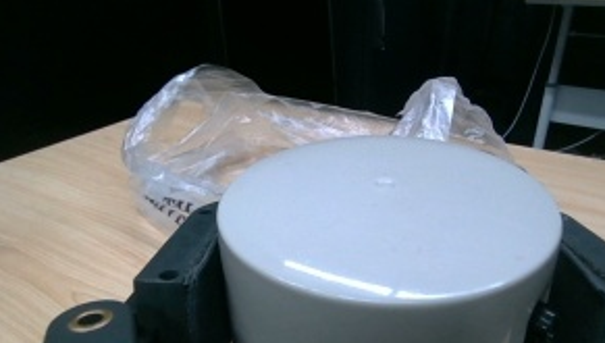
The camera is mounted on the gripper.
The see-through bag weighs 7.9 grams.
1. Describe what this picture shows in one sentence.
A crumpled clear bag lies on a light wooden table behind a smooth pale grey round object with dark parts on either side of it.
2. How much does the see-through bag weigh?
The see-through bag weighs 7.9 grams.
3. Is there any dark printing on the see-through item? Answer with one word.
Yes
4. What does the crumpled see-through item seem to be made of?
It seems to be made of thin, clear plastic.
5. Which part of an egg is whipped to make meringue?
The egg white
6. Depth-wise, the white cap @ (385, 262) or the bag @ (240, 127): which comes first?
That would be the white cap.
